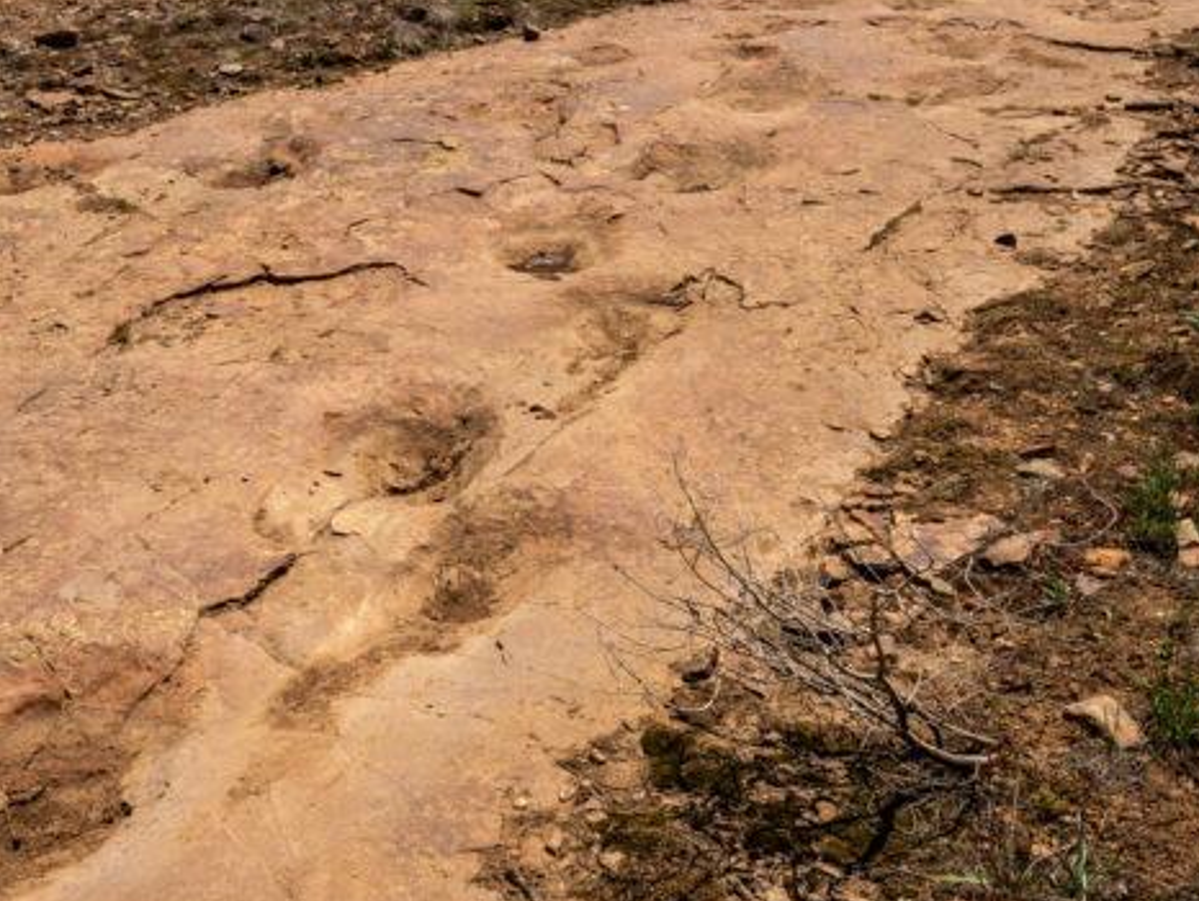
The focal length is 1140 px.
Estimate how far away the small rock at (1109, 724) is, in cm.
264.3
